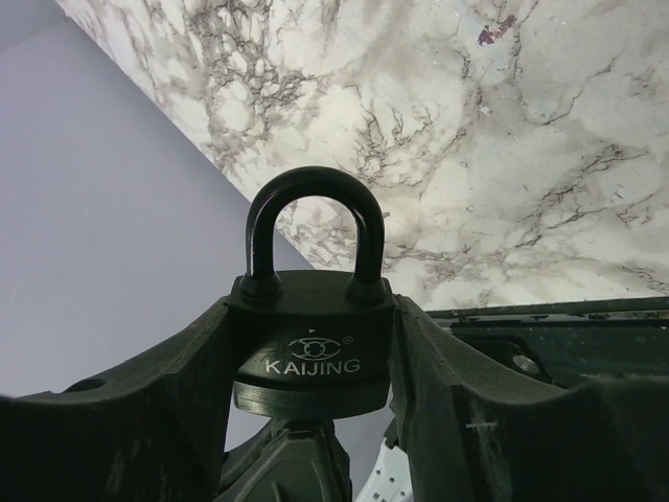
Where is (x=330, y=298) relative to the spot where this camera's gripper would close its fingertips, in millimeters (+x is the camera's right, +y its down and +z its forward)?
(4, -5, -17)

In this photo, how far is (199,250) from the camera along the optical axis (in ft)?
2.298

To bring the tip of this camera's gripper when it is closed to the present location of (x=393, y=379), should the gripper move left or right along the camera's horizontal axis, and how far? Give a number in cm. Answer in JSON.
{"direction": "right", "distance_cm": 2.5}

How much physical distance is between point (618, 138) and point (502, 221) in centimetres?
11.4

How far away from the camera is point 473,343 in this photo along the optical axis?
49.0 centimetres

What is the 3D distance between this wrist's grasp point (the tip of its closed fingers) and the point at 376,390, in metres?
0.035

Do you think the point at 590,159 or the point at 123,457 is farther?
the point at 590,159

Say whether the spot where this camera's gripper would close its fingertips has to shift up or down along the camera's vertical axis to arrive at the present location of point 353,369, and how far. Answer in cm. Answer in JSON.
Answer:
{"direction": "down", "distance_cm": 1.9}

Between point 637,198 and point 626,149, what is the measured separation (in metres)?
0.034

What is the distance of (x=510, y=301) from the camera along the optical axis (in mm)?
398

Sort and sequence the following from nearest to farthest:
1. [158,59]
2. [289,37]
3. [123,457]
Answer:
[123,457] < [289,37] < [158,59]

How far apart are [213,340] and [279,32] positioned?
312 millimetres

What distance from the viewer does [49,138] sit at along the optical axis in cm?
64.7

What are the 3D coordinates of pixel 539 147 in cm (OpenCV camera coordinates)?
(12.8, -6.7, 25.7)

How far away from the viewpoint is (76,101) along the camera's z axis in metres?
0.668

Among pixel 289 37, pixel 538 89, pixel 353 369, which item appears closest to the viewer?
pixel 353 369

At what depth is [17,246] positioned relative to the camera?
1.995 ft

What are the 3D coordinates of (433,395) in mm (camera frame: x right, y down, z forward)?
(21, 31, 88)

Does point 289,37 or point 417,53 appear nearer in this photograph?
point 417,53

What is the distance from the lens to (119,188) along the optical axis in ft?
2.201

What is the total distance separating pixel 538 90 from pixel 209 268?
0.590 m

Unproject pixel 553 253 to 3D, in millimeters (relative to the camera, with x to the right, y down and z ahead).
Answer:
(166, 0, 314)

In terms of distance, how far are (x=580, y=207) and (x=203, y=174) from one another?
2.013 ft

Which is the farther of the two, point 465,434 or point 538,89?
point 538,89

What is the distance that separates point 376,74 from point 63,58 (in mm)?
639

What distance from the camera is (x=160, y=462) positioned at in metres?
0.074

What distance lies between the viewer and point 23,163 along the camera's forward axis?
2.061 ft
